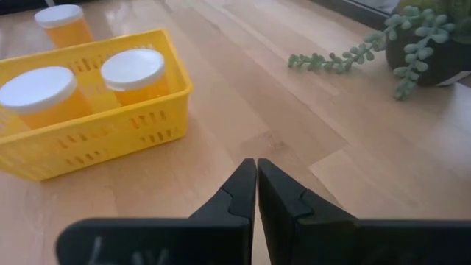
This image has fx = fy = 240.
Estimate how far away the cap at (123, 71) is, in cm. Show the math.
Physical size ~ 4.4 cm
Endpoints: (102, 77), (163, 61)
Size in pixels = sqrt((163 - 102)**2 + (77 - 61)**2) = 63 px
Depth = focal length * physical size / size in pixels = 240 * 4.4 / 63 = 16.8 cm
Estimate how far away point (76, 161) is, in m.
0.185
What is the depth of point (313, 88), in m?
0.263
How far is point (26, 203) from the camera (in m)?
0.179
